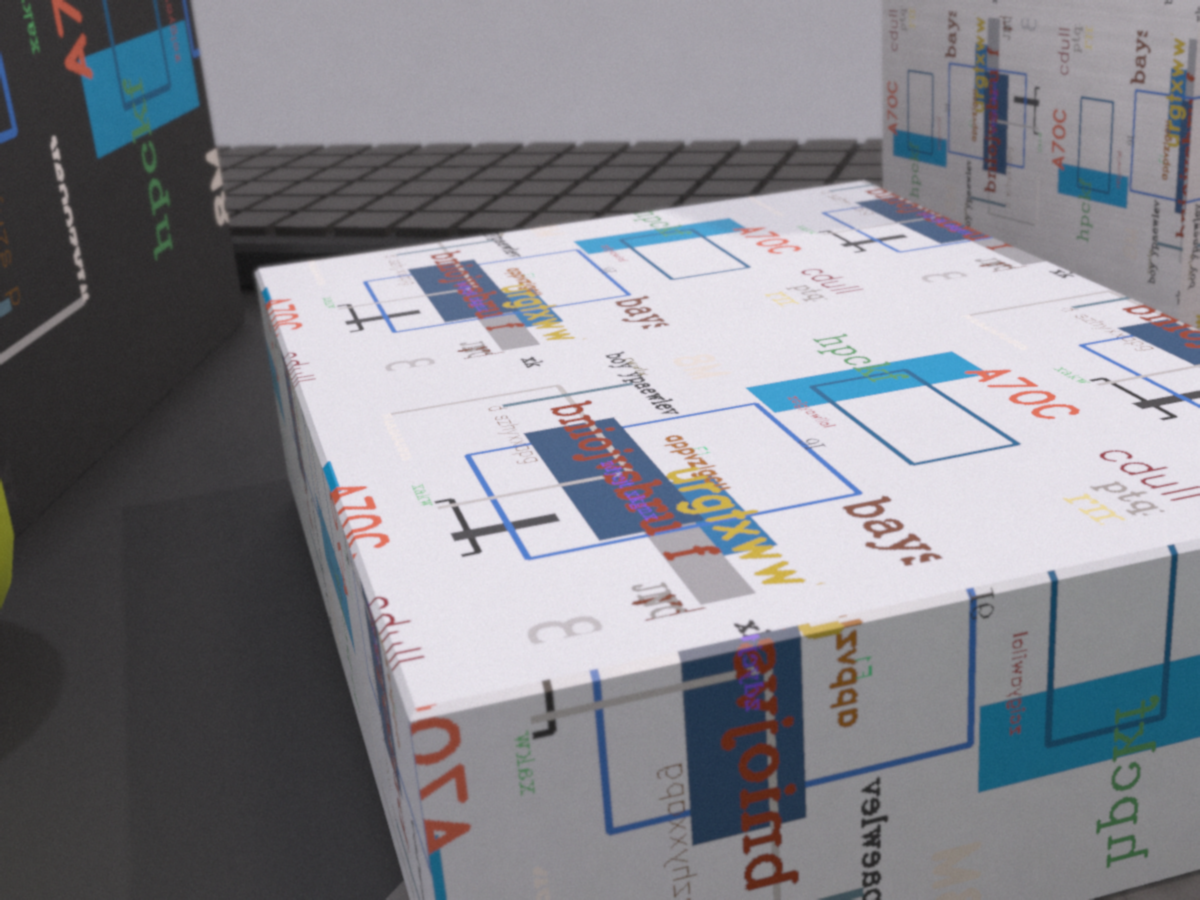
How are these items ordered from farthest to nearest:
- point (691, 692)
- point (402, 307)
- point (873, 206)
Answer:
point (873, 206) > point (402, 307) > point (691, 692)

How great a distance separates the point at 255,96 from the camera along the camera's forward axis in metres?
0.842

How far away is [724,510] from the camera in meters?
0.178

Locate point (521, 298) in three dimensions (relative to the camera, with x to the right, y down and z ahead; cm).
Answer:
(-1.3, -2.5, 26.2)

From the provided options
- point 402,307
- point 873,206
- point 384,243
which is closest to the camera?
point 402,307

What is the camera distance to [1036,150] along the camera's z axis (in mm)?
322

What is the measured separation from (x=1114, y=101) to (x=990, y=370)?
4.47 inches

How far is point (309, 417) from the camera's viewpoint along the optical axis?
0.713 ft

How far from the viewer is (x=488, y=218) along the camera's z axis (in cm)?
43.6

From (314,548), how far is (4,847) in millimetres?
71

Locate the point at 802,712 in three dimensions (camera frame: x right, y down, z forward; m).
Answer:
(0.020, 0.026, 0.155)

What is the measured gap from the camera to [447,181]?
1.599ft

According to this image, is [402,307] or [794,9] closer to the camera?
[402,307]

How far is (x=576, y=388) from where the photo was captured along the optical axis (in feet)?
0.719

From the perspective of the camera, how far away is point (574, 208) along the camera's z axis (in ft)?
1.441

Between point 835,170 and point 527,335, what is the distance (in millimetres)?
243

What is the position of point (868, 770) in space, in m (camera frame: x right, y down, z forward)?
(0.028, 0.033, 0.160)

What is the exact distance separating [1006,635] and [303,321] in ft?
0.461

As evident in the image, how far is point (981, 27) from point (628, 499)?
18.9 cm

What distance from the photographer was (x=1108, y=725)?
167 millimetres

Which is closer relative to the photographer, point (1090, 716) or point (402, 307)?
point (1090, 716)

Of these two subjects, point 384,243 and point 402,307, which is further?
point 384,243

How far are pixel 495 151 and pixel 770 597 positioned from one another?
1.263 ft
